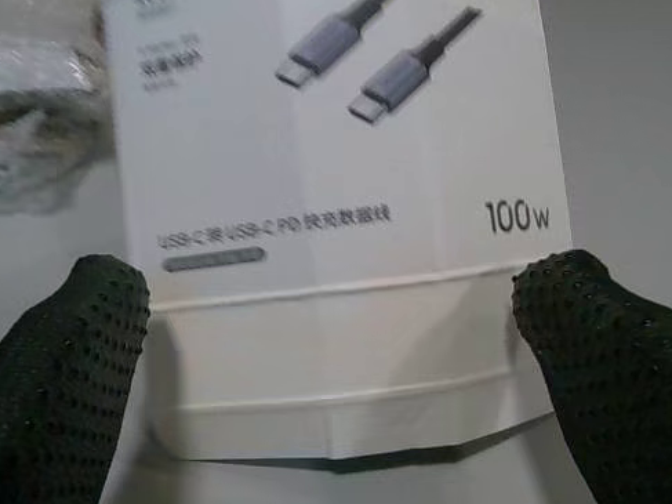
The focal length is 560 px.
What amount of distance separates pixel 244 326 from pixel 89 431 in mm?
39

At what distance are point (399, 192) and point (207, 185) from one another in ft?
0.122

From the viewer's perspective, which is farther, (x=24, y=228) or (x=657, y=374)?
(x=24, y=228)

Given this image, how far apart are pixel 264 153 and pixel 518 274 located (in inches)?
2.21

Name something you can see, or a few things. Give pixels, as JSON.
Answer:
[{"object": "cable box", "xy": [334, 144]}]

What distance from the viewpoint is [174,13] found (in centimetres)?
11.1

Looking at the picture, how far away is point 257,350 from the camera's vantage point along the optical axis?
10.6 cm

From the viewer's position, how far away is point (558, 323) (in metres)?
0.091

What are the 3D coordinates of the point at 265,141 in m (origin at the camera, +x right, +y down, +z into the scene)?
(-0.013, -0.021, 0.106)

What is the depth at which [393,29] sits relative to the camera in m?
0.107

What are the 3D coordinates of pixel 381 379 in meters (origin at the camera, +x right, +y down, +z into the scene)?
(0.008, 0.023, 0.105)

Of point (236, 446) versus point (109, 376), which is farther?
point (236, 446)

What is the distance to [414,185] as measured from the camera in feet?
0.348

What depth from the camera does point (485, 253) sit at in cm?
11.1

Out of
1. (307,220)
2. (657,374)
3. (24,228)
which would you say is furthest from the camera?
(24,228)

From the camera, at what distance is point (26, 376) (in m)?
0.061

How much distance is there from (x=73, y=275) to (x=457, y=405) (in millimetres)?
72

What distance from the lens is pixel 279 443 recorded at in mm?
108
